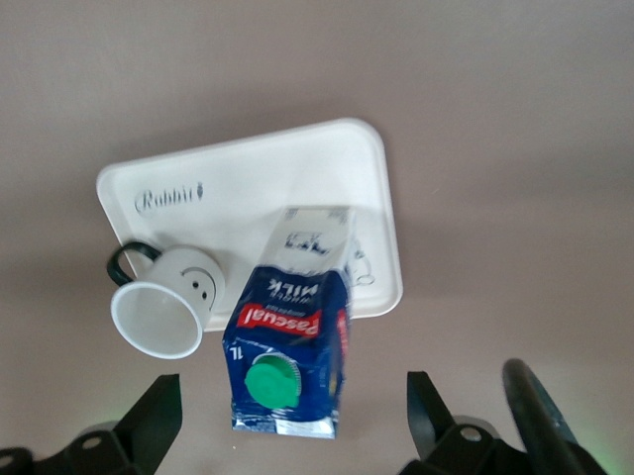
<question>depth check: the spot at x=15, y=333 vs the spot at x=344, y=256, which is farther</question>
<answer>The spot at x=15, y=333.</answer>
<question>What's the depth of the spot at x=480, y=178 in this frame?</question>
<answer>About 36.7cm.</answer>
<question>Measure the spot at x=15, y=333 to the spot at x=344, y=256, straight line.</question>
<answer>About 52.8cm.</answer>
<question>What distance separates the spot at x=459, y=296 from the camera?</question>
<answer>About 42.9cm.</answer>
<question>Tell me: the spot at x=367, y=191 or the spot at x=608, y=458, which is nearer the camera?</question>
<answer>The spot at x=367, y=191.</answer>
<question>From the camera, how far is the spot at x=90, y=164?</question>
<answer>About 41.4cm.</answer>
